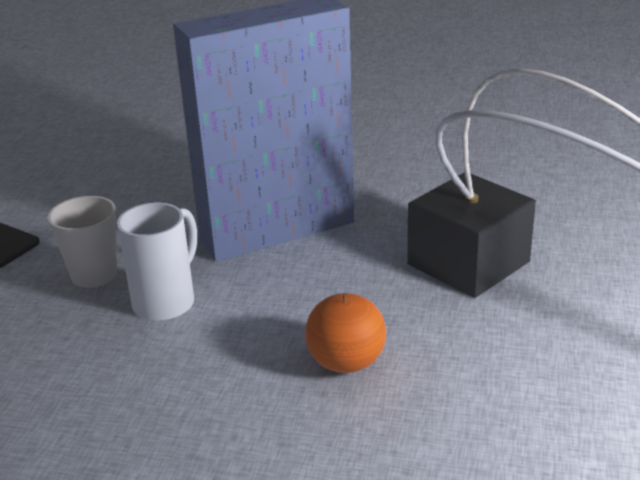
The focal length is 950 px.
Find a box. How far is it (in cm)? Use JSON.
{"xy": [268, 123], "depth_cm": 108.0}
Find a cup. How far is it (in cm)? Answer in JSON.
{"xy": [89, 243], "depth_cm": 106.3}
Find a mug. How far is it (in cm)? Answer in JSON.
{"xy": [158, 259], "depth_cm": 100.3}
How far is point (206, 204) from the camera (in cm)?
110.6
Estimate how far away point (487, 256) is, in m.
1.04
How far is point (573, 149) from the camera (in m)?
1.35
